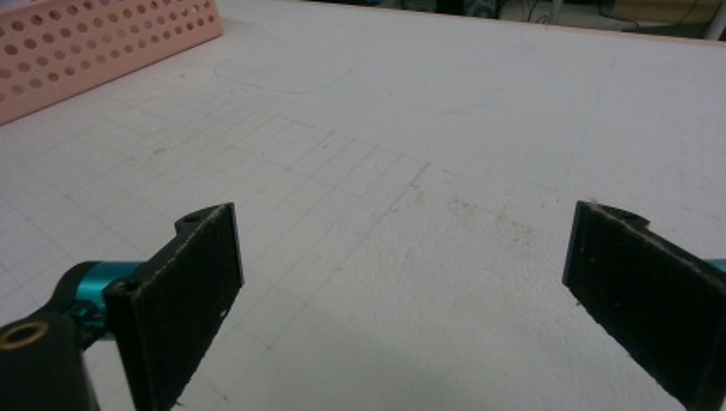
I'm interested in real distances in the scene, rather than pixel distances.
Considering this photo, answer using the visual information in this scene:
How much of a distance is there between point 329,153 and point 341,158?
0.01 meters

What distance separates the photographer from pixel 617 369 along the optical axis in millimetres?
135

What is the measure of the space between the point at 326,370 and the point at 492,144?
0.17 m

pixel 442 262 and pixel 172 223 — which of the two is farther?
pixel 172 223

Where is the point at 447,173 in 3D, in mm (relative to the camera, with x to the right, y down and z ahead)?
(52, -19, 226)

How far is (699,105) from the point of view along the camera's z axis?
0.838ft

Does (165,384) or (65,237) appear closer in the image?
(165,384)

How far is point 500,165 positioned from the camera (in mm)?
227

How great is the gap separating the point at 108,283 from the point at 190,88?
341mm

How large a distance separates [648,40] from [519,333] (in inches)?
13.55

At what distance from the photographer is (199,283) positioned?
7.8 centimetres

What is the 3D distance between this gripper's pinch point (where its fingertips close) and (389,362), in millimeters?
64

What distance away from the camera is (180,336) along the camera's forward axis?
7.0 centimetres

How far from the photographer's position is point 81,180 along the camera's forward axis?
0.853 feet

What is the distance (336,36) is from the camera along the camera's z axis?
42.7 centimetres

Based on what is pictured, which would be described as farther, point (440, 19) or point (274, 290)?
point (440, 19)

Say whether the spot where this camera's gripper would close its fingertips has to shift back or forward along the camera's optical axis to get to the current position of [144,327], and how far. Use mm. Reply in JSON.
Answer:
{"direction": "back", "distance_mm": 52}

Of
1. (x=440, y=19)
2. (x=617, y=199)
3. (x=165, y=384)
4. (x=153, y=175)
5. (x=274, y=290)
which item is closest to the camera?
(x=165, y=384)

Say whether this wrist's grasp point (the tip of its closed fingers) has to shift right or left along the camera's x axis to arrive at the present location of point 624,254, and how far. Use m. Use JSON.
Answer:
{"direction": "right", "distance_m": 0.046}

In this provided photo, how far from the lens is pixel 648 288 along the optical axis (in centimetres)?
7.1

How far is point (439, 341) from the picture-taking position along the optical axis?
0.15m

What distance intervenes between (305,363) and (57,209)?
0.21 meters

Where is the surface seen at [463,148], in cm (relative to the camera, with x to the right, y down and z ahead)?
(6.6, -3.7, 24.4)

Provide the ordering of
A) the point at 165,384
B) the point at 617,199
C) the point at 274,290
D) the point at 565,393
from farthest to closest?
the point at 617,199 > the point at 274,290 > the point at 565,393 > the point at 165,384

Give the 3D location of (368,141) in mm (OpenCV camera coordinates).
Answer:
(5, -44, 260)

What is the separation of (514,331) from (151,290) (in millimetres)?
135

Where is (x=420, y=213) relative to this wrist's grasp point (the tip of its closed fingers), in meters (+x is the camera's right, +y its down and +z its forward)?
(0.023, -0.002, 0.091)
